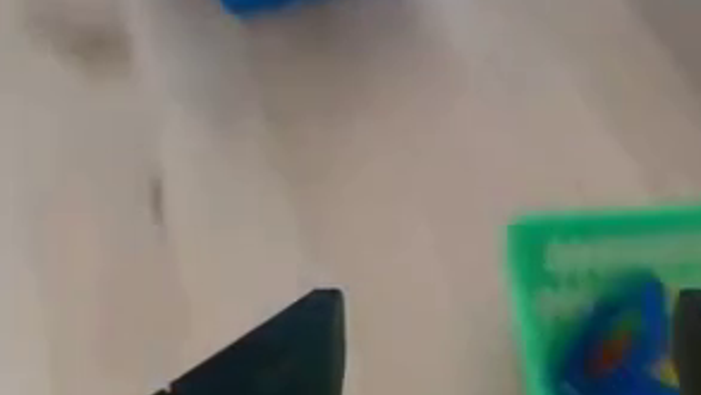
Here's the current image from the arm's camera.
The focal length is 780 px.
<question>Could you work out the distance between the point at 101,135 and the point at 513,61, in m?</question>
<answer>I get 0.183 m.</answer>
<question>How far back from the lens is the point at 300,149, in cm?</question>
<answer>About 33.1 cm.</answer>
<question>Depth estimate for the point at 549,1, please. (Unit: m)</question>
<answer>Around 0.380 m.</answer>
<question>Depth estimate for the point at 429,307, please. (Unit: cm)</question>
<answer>Estimated at 28.7 cm.</answer>
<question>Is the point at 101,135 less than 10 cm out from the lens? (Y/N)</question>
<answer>N</answer>
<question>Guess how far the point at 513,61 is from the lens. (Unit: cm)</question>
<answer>Maybe 35.8 cm.</answer>
